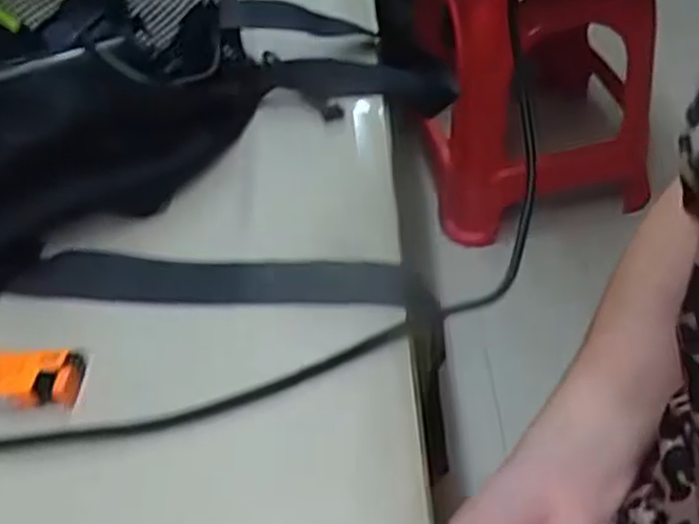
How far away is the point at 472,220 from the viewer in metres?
1.315

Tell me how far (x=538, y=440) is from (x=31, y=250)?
0.876 ft

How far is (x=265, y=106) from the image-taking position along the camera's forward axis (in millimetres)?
427

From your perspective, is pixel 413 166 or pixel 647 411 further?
pixel 413 166

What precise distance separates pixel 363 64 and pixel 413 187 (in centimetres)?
85.4

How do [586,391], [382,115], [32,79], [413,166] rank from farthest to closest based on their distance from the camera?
[413,166]
[382,115]
[586,391]
[32,79]

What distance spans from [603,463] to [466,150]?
2.942 feet

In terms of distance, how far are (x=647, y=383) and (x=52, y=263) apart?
0.300 m

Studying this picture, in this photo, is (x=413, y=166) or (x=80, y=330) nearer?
(x=80, y=330)

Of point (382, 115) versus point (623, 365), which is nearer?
point (623, 365)

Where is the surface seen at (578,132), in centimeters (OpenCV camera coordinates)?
(54.7, -31.0, 168.8)

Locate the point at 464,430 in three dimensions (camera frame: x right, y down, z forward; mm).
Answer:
(227, 321, 1417)

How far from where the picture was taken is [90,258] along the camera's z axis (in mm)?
358

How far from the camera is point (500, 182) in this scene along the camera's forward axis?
4.114 ft

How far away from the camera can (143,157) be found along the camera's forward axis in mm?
370

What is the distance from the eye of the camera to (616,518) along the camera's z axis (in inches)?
14.43

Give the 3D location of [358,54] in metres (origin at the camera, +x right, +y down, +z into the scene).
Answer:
(0.007, -0.132, 0.459)

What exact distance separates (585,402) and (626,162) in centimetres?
98.9

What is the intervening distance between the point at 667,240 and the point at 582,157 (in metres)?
0.909

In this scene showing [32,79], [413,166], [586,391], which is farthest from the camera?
[413,166]

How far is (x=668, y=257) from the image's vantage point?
36.7 cm

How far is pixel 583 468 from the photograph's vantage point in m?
0.364

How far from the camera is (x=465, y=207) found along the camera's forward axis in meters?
1.300
